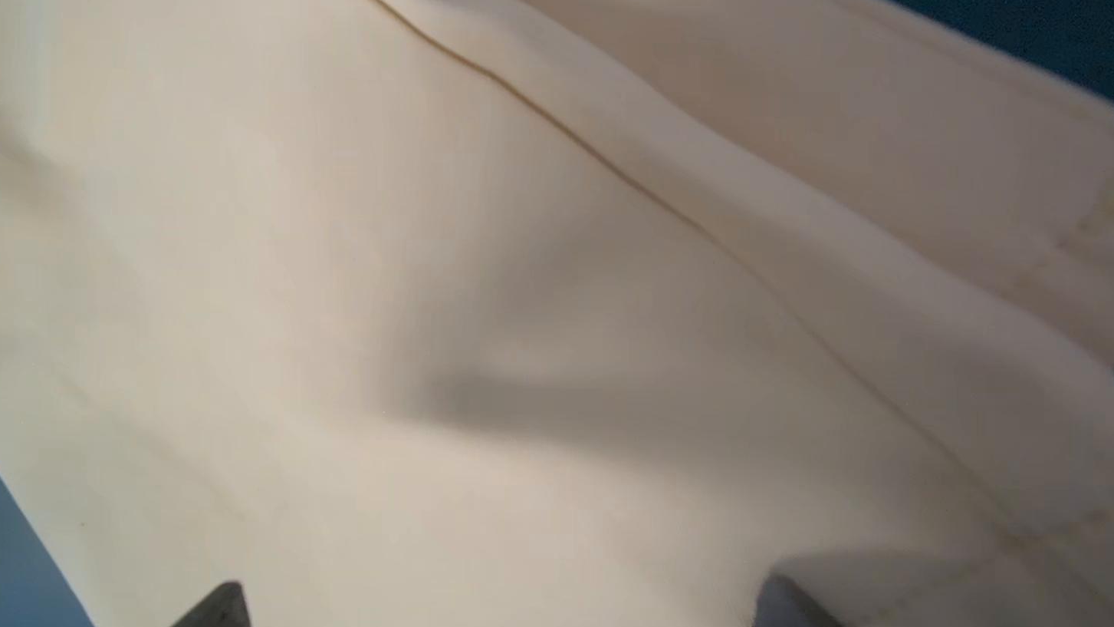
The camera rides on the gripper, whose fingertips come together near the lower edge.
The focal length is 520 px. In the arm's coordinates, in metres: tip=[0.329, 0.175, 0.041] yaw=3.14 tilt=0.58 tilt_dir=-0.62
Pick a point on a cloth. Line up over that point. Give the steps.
Cloth: at (497, 272)
Where the gripper would land: (538, 548)
Gap right in the image ≈ -0.008 m
Gap up in the image ≈ 0.057 m
Image right, in the arm's axes = (cos(yaw), sin(yaw)) = (cos(3.14), sin(3.14)) = (-1.000, 0.002)
Image up, in the arm's axes = (-sin(yaw), cos(yaw)) = (-0.002, -1.000)
Move = gap right · image right + gap up · image up = -0.008 · (-1.000, 0.002) + 0.057 · (-0.002, -1.000) = (0.008, -0.057) m
New position = tip + move = (0.329, 0.175) + (0.008, -0.057) = (0.337, 0.118) m
Distance to move = √(0.008² + (-0.057)²) = 0.058 m
Lined up already (within 0.02 m)? 0.058 ≥ 0.02, so no
